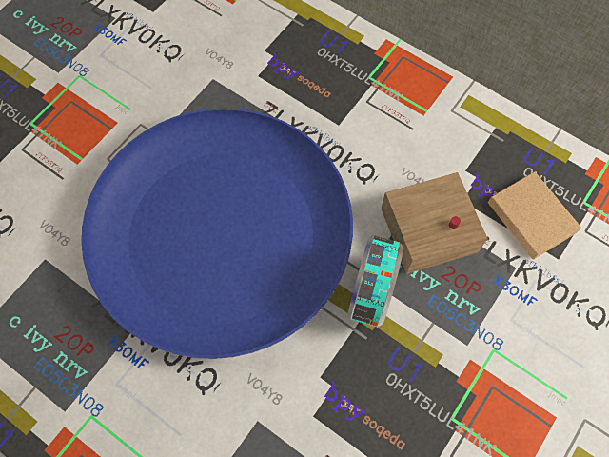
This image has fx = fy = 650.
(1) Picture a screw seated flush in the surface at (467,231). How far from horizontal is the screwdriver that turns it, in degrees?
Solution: 90
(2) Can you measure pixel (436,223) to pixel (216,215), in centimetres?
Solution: 23.4
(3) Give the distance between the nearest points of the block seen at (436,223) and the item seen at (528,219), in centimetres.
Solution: 3.3
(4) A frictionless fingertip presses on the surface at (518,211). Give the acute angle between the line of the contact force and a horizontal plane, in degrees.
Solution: 90
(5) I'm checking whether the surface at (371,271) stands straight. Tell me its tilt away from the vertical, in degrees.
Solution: 80
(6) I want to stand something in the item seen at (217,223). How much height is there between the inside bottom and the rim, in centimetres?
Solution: 3.0
